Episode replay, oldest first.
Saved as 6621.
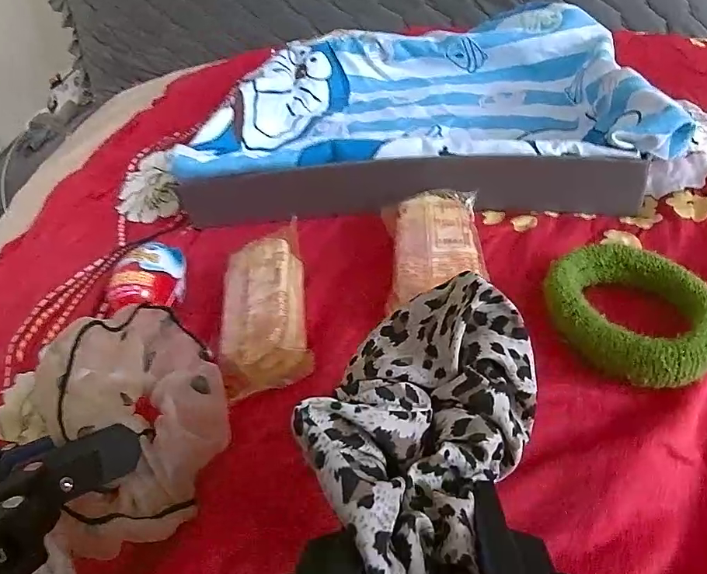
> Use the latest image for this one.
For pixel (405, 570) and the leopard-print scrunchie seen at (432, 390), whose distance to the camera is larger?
Probably the leopard-print scrunchie seen at (432, 390).
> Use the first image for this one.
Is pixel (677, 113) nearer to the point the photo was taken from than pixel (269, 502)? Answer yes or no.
No.
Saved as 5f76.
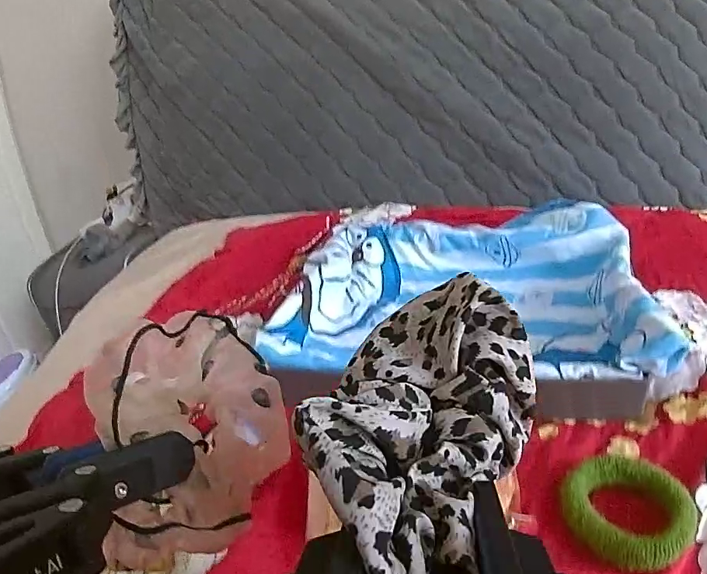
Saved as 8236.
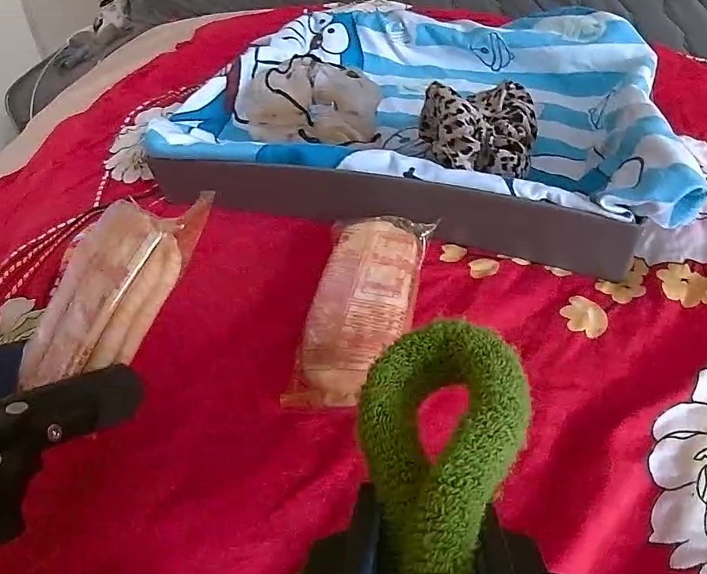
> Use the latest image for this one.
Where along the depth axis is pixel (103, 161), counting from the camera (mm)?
Somewhere near 365 millimetres.
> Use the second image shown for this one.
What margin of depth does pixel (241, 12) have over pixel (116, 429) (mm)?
That's about 551 millimetres.
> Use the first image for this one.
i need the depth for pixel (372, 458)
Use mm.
97 millimetres from the camera.
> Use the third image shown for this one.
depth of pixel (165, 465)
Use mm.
About 177 millimetres from the camera.
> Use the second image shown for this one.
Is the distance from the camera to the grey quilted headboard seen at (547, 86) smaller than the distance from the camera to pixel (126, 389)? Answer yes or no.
No.
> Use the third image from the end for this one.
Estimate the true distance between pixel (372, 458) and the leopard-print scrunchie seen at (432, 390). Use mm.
About 31 millimetres.
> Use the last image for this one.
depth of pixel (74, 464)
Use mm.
Close to 183 millimetres.
